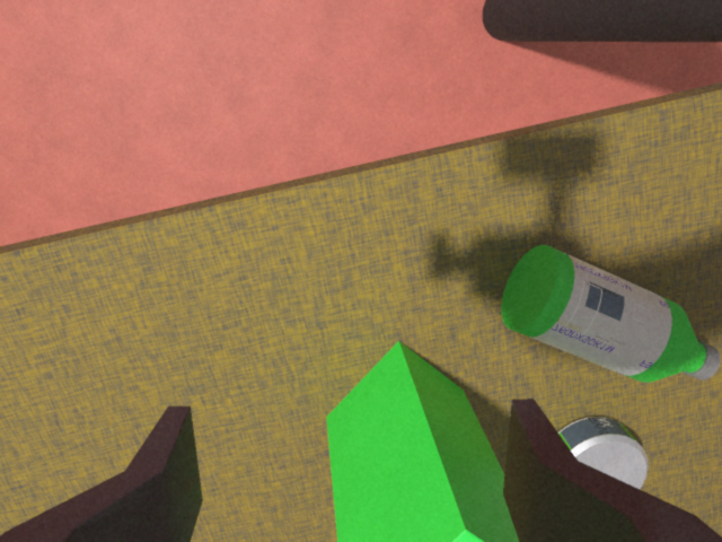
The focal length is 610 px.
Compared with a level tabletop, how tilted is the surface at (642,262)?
Approximately 0 degrees.
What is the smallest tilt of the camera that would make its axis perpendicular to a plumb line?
Approximately 69 degrees.
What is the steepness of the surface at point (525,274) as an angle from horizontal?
Approximately 90 degrees.
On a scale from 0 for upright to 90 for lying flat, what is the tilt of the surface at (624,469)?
Approximately 90 degrees.
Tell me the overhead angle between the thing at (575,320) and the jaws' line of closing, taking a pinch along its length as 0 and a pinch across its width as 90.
Approximately 25 degrees.
